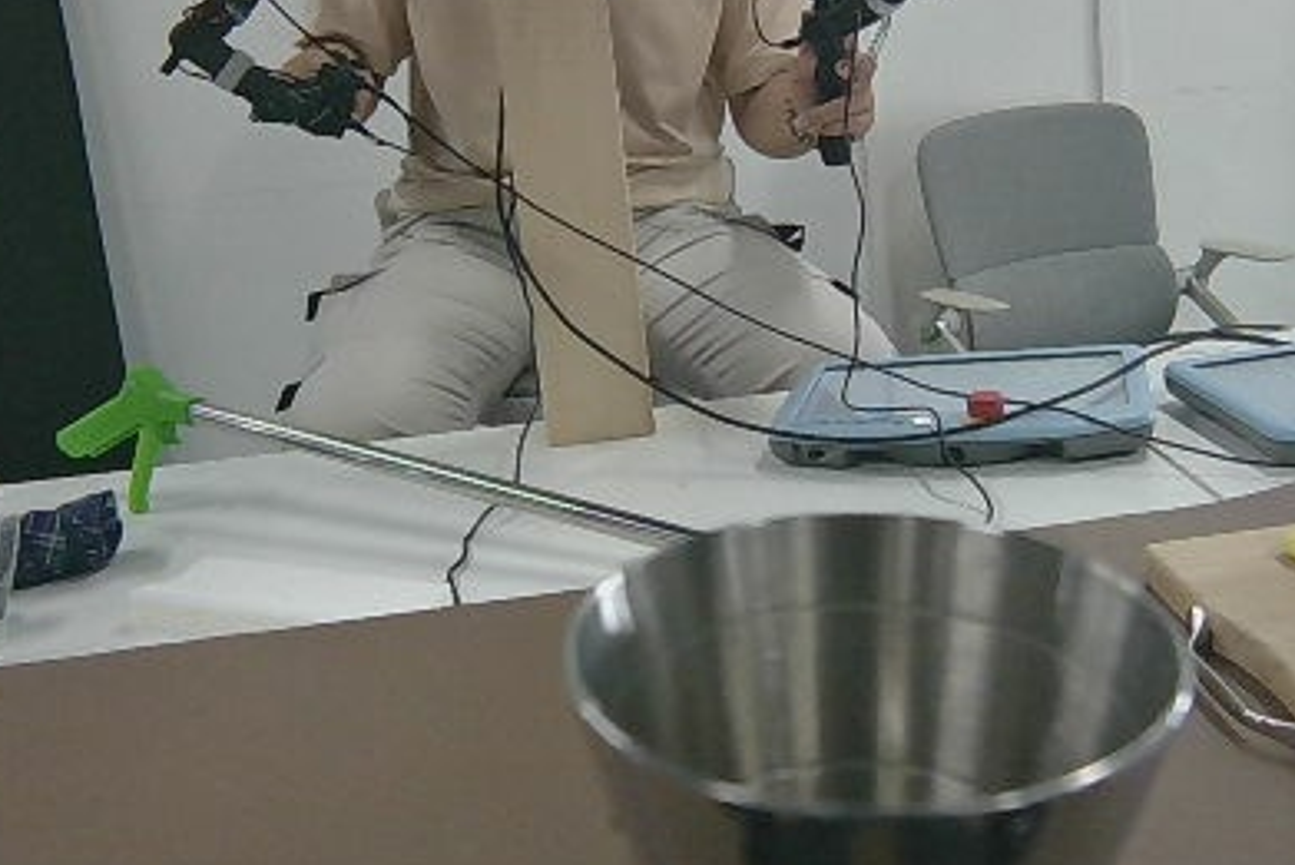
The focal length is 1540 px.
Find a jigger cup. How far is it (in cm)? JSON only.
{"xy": [846, 850], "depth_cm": 19.0}
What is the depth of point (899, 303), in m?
2.724
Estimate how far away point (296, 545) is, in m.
1.133
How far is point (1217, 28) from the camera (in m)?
2.703
